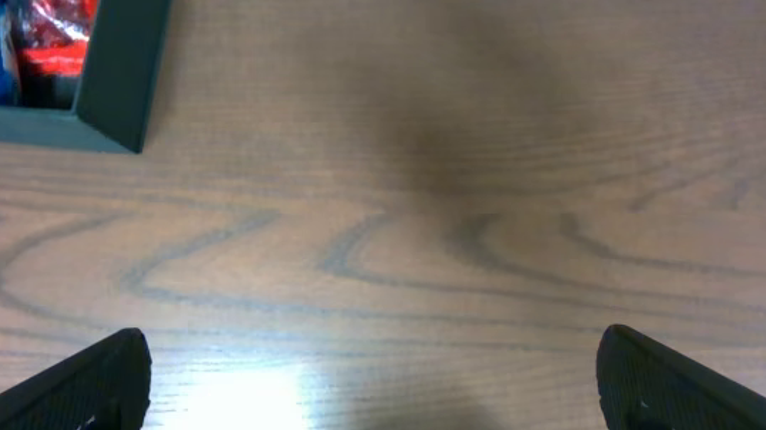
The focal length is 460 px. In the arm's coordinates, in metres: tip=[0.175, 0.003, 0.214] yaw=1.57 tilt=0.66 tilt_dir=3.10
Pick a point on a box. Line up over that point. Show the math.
Box: at (103, 126)
Spot straight below the gripper: (357, 321)
Error right in the image ≈ -0.159 m
Error up in the image ≈ 0.117 m
Image right, in the arm's axes = (cos(yaw), sin(yaw)) = (cos(1.57), sin(1.57)) = (0.001, 1.000)
Image up, in the arm's axes = (-sin(yaw), cos(yaw)) = (-1.000, 0.001)
Move = error right × image right + error up × image up = -0.159 × (0.001, 1.000) + 0.117 × (-1.000, 0.001) = (-0.117, -0.159) m
New position = tip + move = (0.175, 0.003) + (-0.117, -0.159) = (0.058, -0.156) m
Distance to move = √((-0.117)² + (-0.159)²) = 0.197 m
Lined up to begin with (within 0.02 m)? 0.197 ≥ 0.02, so no
